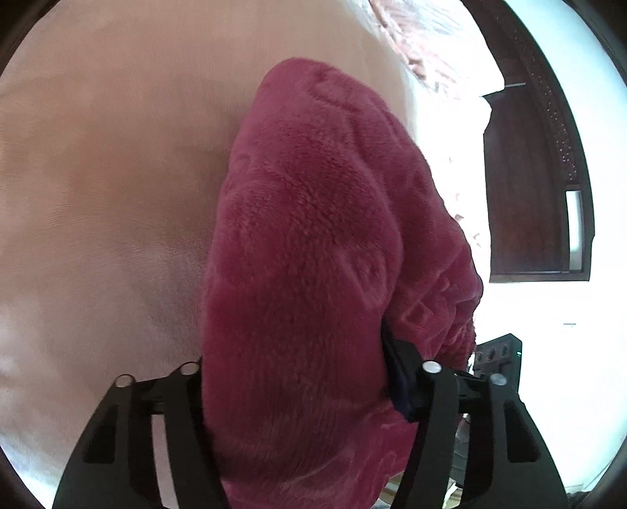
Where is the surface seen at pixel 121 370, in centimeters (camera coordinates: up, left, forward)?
(-8.3, 14.3, 12.4)

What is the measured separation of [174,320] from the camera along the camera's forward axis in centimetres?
15.3

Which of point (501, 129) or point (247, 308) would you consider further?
point (501, 129)

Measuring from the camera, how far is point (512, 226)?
0.67 meters

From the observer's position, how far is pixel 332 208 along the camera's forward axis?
0.08 metres

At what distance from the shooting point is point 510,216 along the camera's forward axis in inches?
26.38

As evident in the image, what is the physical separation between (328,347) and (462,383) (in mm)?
58

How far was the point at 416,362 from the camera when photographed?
0.08m

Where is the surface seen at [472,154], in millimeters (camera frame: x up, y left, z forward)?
(295, -450, 525)

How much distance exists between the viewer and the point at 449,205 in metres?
0.52

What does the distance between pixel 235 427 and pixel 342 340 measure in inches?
1.82

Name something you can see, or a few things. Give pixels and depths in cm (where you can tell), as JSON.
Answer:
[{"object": "pants", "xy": [314, 196], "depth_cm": 8.2}, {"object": "pale pink sheet", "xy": [98, 176]}, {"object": "dark wooden panel", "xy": [529, 196]}]

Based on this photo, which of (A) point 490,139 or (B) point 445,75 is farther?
(A) point 490,139

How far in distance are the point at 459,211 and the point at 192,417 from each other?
0.65 metres

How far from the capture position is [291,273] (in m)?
0.07

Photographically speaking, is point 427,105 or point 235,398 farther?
point 427,105

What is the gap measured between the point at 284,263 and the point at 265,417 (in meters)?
0.05

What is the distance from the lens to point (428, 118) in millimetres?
469
